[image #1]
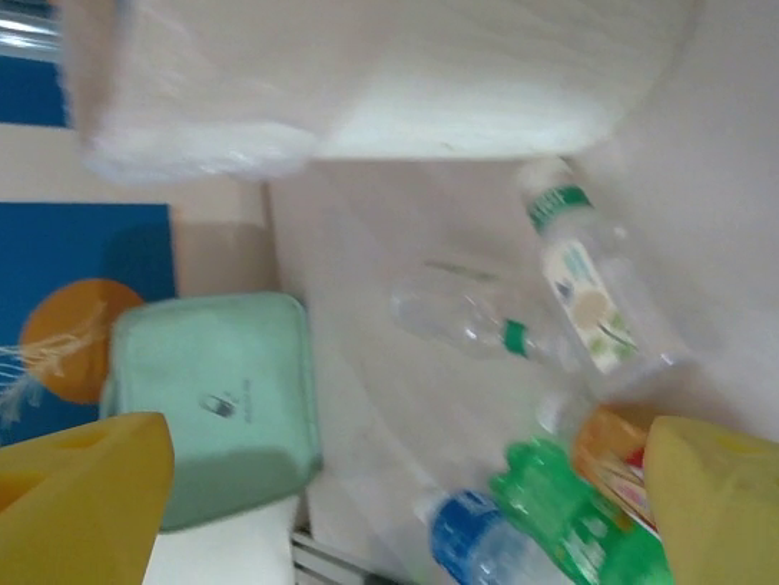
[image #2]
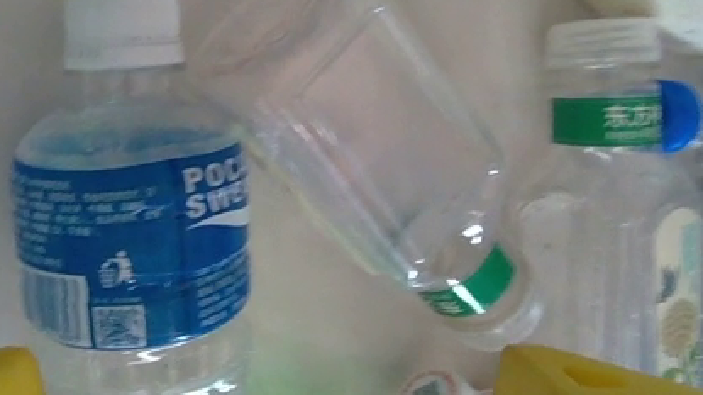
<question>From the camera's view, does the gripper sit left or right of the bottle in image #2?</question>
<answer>right</answer>
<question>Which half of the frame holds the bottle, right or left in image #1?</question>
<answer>right</answer>
